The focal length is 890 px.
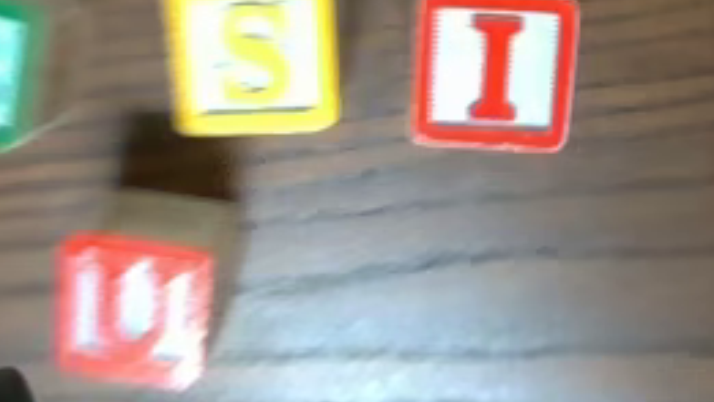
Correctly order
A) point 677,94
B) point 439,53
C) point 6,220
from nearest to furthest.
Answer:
point 439,53 → point 677,94 → point 6,220

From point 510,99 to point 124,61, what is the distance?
89 mm

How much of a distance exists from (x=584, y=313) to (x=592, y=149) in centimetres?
4.0

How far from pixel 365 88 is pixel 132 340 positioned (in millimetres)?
73

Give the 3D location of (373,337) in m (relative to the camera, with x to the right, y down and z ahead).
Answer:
(0.004, 0.032, 0.217)

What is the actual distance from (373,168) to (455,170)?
0.061 feet

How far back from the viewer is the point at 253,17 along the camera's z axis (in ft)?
0.541

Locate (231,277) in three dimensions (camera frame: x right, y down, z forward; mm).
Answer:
(-29, 17, 207)

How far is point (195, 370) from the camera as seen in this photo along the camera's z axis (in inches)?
7.42

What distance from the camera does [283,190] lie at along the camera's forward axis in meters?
0.207

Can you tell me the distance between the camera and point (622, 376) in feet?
0.707

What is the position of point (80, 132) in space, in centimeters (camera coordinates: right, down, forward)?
(-6.4, -1.6, 20.6)

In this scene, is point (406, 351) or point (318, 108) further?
point (406, 351)

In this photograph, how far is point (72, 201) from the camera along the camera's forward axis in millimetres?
211

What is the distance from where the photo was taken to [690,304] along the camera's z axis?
0.685 feet

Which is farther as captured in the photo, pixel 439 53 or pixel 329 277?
pixel 329 277

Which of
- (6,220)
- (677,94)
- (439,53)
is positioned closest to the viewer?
(439,53)

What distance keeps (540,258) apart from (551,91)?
0.179 ft

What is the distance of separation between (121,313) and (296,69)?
63mm

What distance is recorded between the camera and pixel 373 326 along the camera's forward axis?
0.216 meters

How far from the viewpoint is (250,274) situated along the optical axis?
0.703ft

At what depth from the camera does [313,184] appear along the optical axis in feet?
0.676
